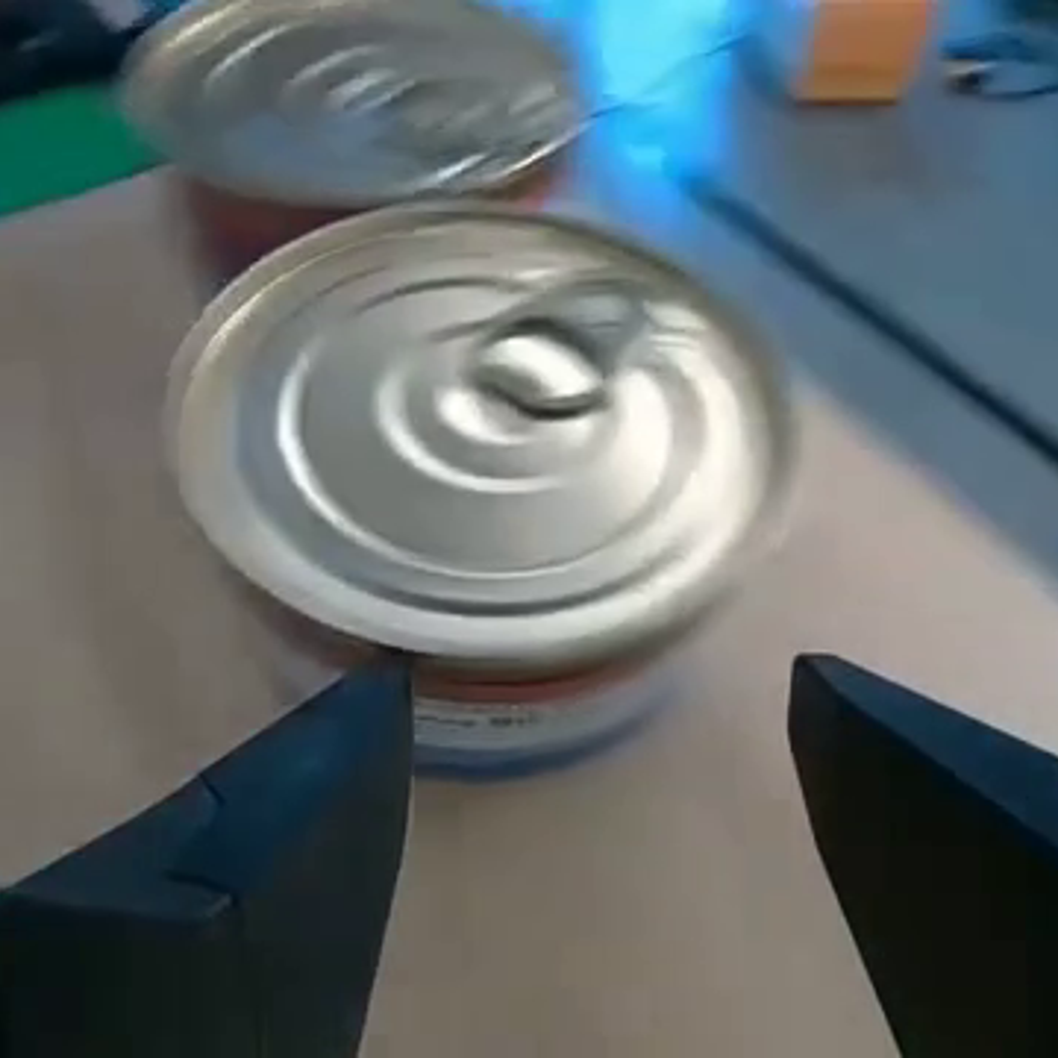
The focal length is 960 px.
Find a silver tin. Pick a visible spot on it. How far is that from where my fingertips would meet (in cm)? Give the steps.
Where the fingertips would meet: at (620, 696), depth: about 10.9 cm
Silver tin: at (354, 104), depth: about 17.3 cm
Ahead = object depth - fingertip depth = 17.3 - 10.9 = 6.4 cm
Right of the fingertips: about -4.2 cm
Down from the fingertips: about -9.7 cm
Straight-line distance = sqrt(ahead^2 + right^2 + down^2) = sqrt(6.4^2 + (-4.2)^2 + (-9.7)^2) = 12.4 cm
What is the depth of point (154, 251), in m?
0.211
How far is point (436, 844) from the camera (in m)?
0.136
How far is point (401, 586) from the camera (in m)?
0.113
